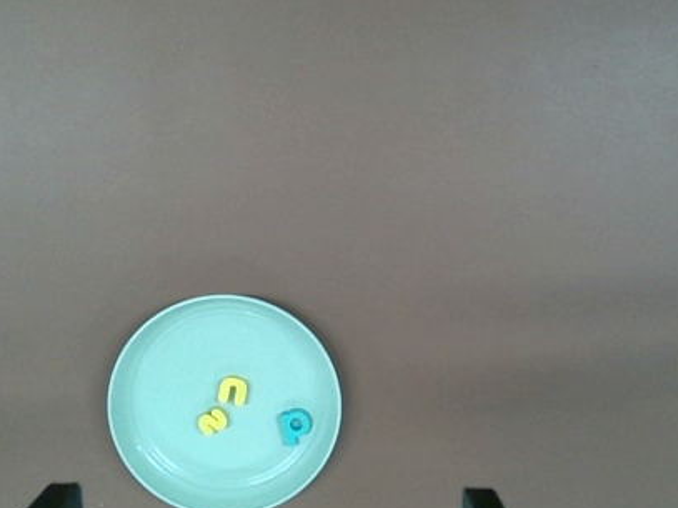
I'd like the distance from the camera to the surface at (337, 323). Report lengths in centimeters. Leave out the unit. 56.4
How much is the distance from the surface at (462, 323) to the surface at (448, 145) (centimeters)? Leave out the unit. 15.5
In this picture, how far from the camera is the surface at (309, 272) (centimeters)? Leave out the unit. 55.7
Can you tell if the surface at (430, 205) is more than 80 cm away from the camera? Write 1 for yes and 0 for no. 0
